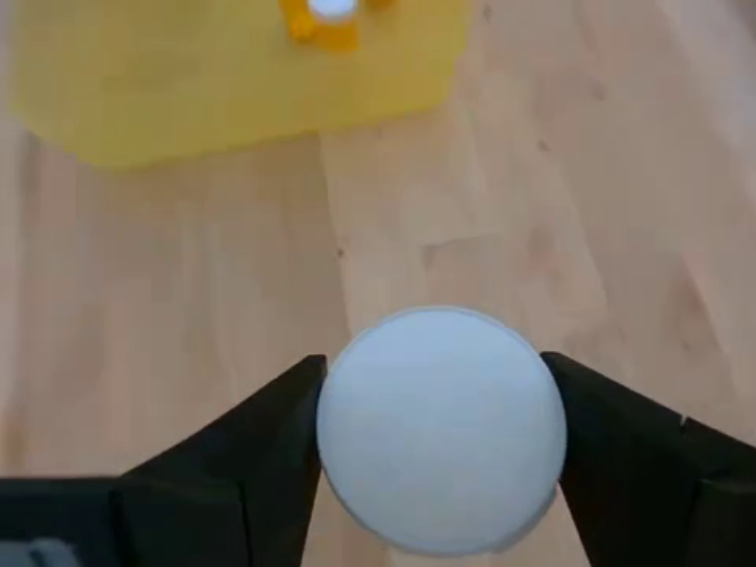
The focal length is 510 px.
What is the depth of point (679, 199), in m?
0.292
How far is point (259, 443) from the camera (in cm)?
6.7
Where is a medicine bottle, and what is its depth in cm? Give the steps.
Location: (441, 429)
Endpoints: (317, 432), (566, 432)
Apparent size = 566 − 317 = 249 px
True size ≈ 4.3 cm
Depth = focal length × true size ÷ apparent size = 510 × 4.3 ÷ 249 = 8.8 cm
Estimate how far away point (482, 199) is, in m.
0.302
